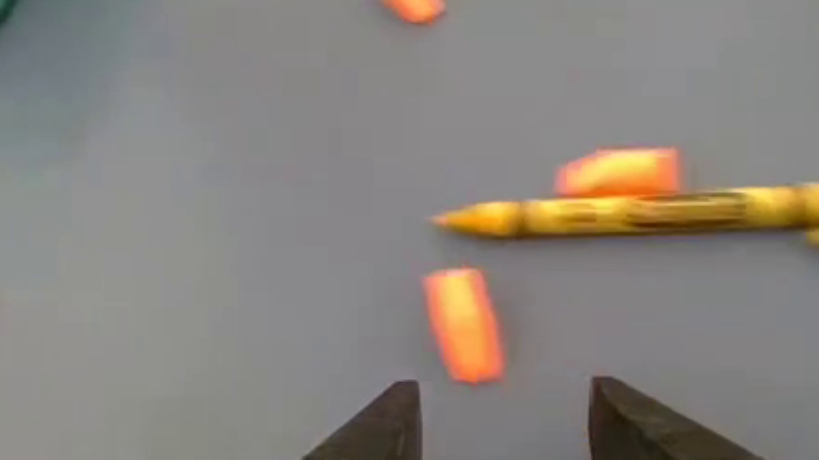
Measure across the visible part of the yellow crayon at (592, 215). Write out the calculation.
Physical size ≈ 8.3 cm
Opposite edges: (440, 224), (802, 205)
Apparent size = √((802 − 440)² + (224 − 205)²) = 362 px
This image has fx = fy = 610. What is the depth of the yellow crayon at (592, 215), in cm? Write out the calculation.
Distance = focal length × physical size / apparent size = 610 × 8.3 / 362 = 14.0 cm
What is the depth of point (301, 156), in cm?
18.3
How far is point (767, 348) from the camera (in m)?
0.12
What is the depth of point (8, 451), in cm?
16.0
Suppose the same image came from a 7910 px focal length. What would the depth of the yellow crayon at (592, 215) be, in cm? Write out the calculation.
Distance = focal length × physical size / apparent size = 7910 × 8.3 / 362 = 181.4 cm
